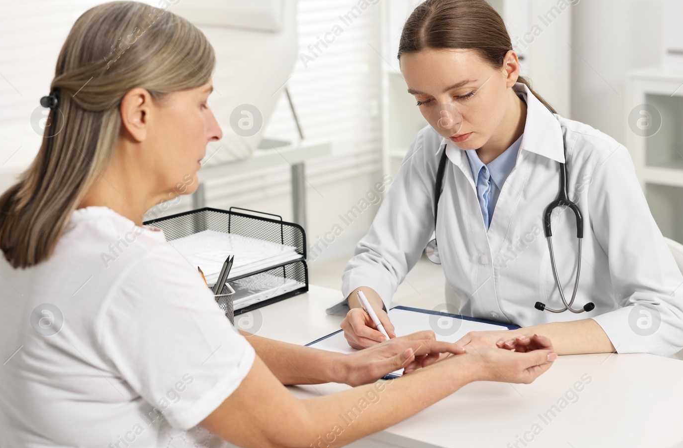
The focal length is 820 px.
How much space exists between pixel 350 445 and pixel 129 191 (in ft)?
1.54

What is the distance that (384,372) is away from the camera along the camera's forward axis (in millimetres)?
1226

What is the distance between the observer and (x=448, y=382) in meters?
1.16

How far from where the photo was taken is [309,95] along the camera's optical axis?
411cm

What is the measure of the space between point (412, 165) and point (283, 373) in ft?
2.08

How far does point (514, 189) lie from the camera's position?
1.57 metres

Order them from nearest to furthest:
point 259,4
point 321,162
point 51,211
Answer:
point 51,211 → point 259,4 → point 321,162

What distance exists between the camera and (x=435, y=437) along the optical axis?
3.61 feet

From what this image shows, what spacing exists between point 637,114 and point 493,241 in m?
2.24

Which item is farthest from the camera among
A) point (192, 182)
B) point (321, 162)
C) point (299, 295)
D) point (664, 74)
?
point (321, 162)

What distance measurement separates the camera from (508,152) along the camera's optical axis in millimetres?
1634

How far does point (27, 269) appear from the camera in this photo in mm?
971

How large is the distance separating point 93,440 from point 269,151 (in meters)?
2.07

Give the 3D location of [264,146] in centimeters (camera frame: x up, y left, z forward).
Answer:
(31, 31, 329)

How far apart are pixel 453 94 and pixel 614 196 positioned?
34 centimetres

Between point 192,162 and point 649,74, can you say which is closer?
point 192,162

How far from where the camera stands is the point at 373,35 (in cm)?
443

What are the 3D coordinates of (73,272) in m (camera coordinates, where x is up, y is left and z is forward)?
(-0.06, 0.31, 0.94)

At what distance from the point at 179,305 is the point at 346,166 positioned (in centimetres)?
347

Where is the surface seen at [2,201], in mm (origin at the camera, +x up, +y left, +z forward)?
(29, 424, 1028)

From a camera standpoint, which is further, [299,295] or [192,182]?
[299,295]

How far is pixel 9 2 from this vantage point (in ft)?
9.80
